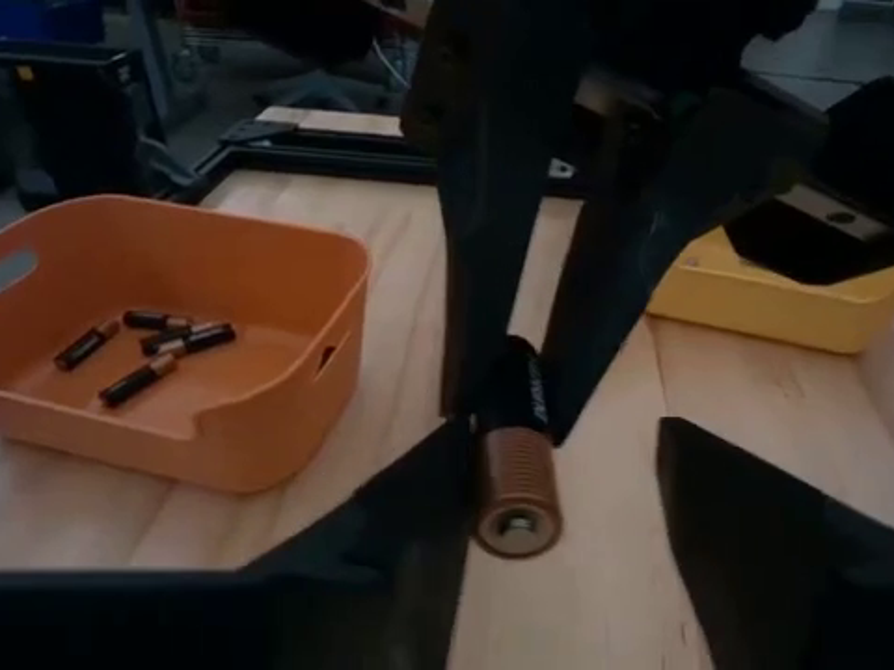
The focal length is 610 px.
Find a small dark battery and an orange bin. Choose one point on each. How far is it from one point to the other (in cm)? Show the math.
Small dark battery: pixel (101, 334), depth ≈ 37.0 cm
Orange bin: pixel (222, 428), depth ≈ 24.9 cm
Offset in the image plane ≈ 13.9 cm
Depth offset = 37.0 - 24.9 = 12.1 cm
Total distance = sqrt(offset in the image plane^2 + depth offset^2) = sqrt(13.9^2 + 12.1^2) = 18.4 cm
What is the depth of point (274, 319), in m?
0.39
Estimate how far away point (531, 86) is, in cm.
11.0
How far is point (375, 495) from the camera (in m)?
0.07
